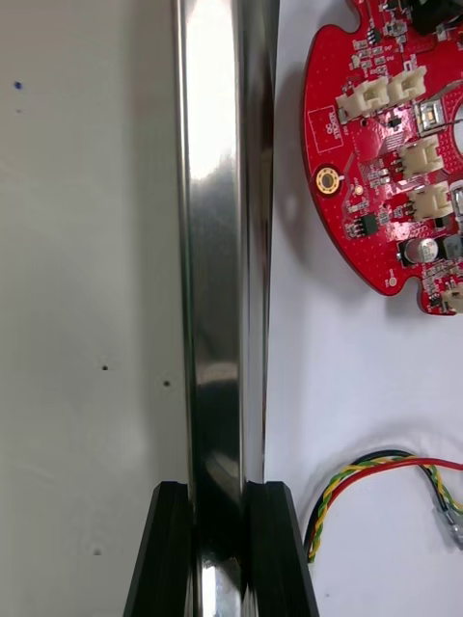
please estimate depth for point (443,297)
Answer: 0.120 metres
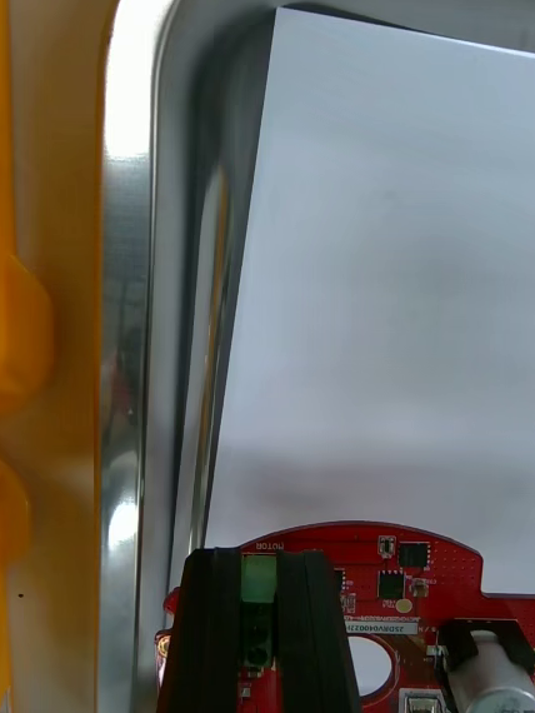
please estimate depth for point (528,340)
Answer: 0.136 metres
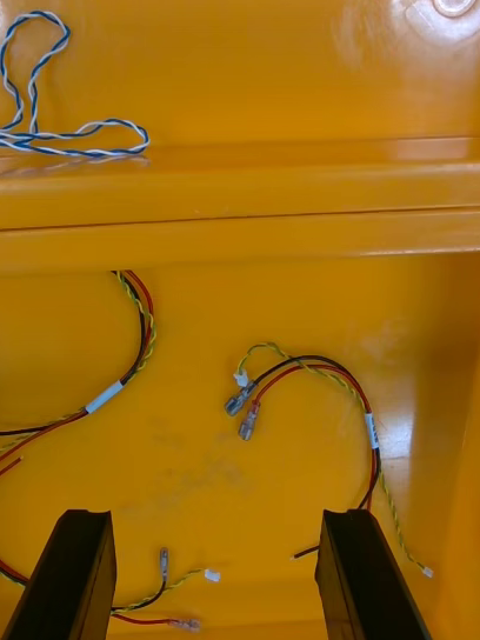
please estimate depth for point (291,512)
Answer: 0.282 metres
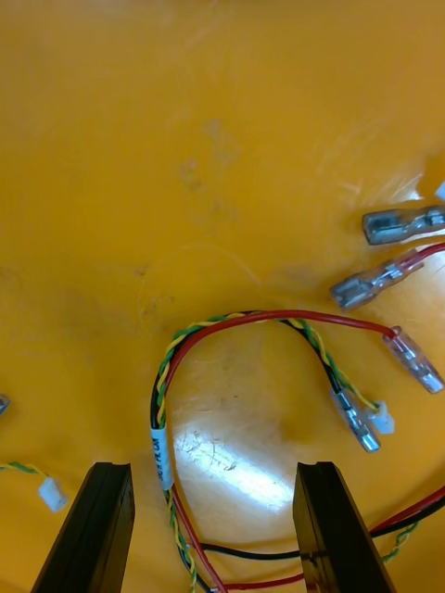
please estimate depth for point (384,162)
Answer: 0.082 metres
